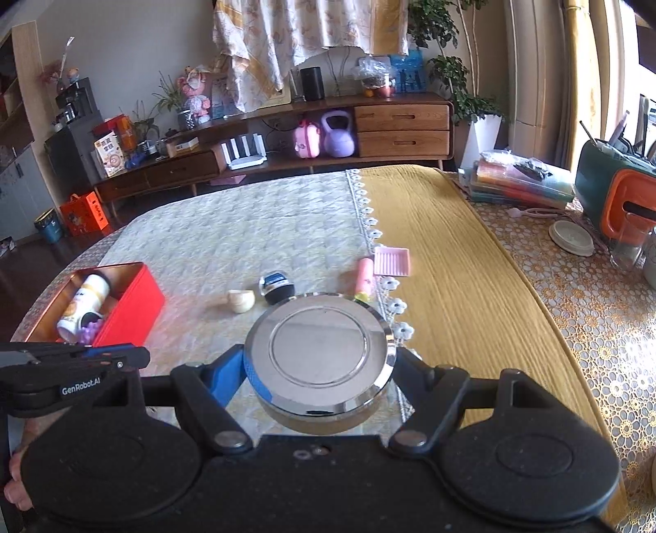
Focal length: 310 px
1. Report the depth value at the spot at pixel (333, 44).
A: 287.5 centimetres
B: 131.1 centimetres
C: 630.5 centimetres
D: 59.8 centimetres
B: 131.1 centimetres
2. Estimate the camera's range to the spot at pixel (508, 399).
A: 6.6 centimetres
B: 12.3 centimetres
A: 6.6 centimetres
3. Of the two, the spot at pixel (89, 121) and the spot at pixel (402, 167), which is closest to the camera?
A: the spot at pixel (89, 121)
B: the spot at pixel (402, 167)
B: the spot at pixel (402, 167)
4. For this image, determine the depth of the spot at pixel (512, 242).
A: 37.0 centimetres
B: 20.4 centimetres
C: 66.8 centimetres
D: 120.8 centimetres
A: 37.0 centimetres
